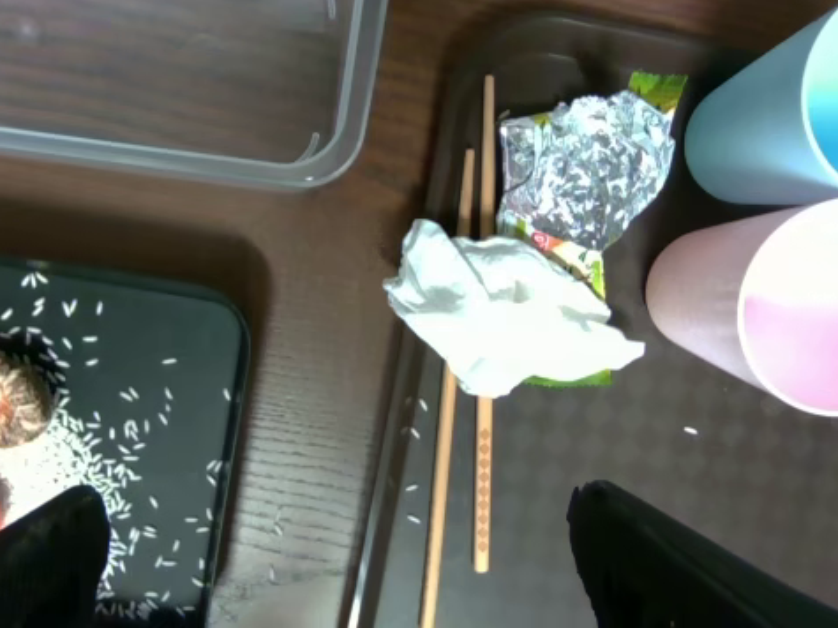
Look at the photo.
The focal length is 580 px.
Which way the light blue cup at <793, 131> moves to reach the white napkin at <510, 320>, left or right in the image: left.
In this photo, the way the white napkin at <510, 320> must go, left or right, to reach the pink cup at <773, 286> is right.
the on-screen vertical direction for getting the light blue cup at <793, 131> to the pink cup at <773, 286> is down
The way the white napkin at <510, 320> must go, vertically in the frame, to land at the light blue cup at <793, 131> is up.
